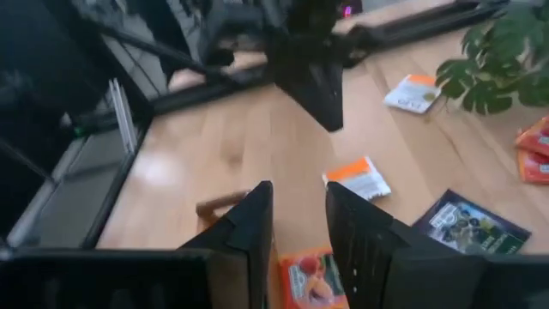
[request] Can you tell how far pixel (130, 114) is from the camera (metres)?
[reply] ~0.586 metres
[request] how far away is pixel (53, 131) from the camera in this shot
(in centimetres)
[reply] ~67.1 centimetres
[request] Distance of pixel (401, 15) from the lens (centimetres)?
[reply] ~59.8 centimetres
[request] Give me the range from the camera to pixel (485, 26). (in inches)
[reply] ~14.2 inches
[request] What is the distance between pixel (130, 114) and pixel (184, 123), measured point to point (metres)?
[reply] ~0.119 metres
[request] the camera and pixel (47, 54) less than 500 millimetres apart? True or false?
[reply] false
